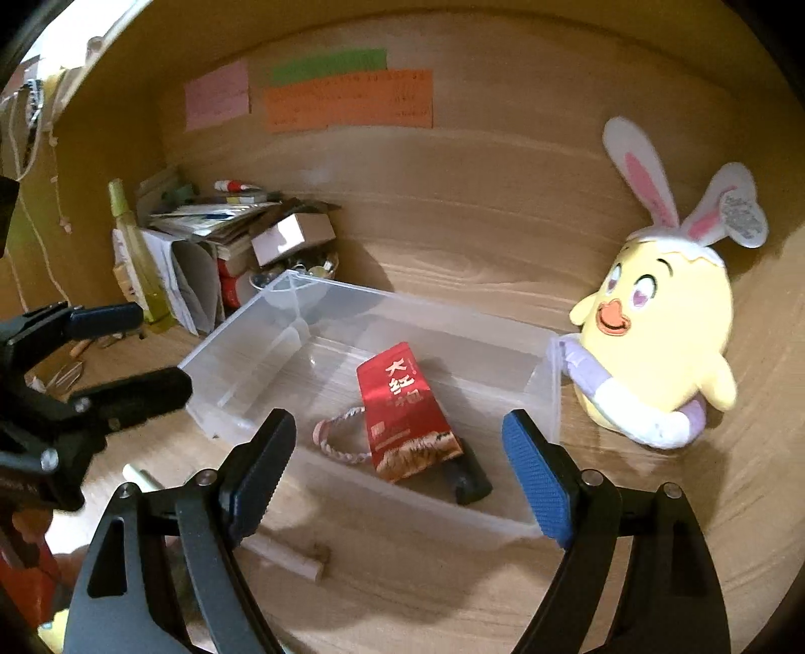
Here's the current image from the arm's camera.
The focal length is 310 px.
The red tea packet at (409,432) has a width of 2.1 inches.
The real-world distance between the red tea packet at (409,432) and the yellow bunny-eared plush at (663,346) is approximately 7.5 inches.
